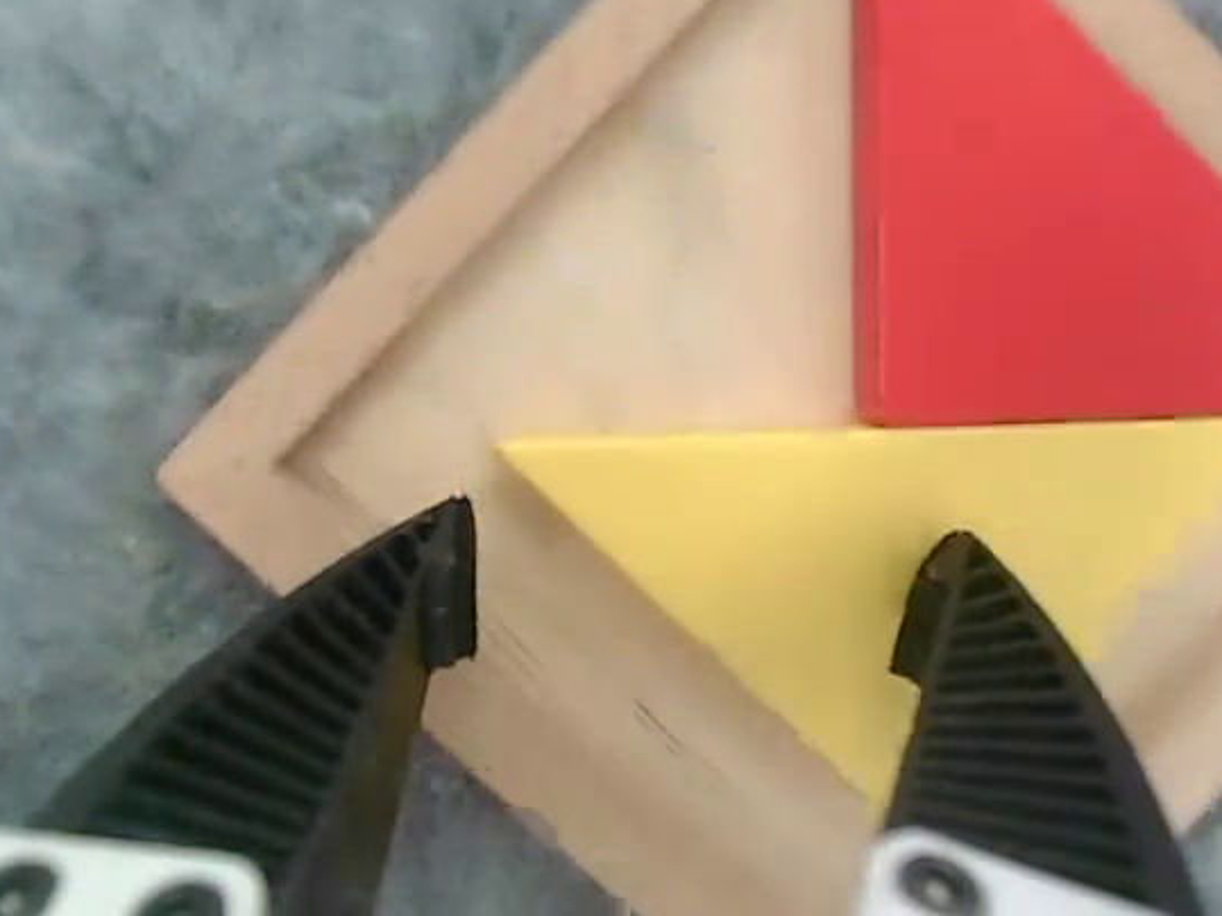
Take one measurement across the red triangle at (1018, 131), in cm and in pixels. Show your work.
Physical size ≈ 3.9 cm
Edge pixels: (855, 131), (1175, 131)
Size in the image = 1175 - 855 = 320 px
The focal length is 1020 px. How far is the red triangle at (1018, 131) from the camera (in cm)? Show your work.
Depth = focal length × physical size / size in the image = 1020 × 3.9 / 320 = 12.4 cm
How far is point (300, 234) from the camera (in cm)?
12.8
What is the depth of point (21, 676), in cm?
12.8
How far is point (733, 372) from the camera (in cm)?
12.9
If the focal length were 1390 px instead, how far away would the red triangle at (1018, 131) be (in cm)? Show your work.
Depth = focal length × physical size / size in the image = 1390 × 3.9 / 320 = 16.9 cm
